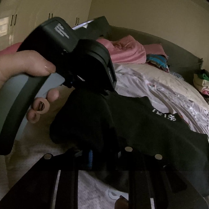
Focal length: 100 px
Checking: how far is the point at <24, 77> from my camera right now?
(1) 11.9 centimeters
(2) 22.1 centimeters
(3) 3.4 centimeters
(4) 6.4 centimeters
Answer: (4)
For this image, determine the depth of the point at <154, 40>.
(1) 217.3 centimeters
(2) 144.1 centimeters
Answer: (2)
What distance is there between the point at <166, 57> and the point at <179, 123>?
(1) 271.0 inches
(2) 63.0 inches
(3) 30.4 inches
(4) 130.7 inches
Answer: (2)
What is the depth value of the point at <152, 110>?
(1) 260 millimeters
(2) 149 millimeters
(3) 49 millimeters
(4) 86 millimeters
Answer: (1)
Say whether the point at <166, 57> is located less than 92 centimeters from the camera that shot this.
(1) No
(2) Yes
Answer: (1)
